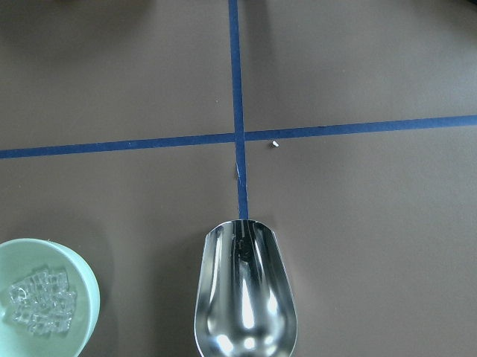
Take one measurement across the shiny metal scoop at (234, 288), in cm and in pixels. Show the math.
Real size ≈ 9.0 cm
Opposite edges: (198, 288), (289, 288)
Apparent size = 289 − 198 = 91 px
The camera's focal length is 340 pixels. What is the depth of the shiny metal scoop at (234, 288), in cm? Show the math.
Depth = focal length × real size / apparent size = 340 × 9.0 / 91 = 33.6 cm
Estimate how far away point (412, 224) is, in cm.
35.3
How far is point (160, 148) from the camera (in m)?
0.382
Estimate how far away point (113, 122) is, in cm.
38.9
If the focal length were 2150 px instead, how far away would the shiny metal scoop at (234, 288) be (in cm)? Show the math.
Depth = focal length × real size / apparent size = 2150 × 9.0 / 91 = 212.6 cm
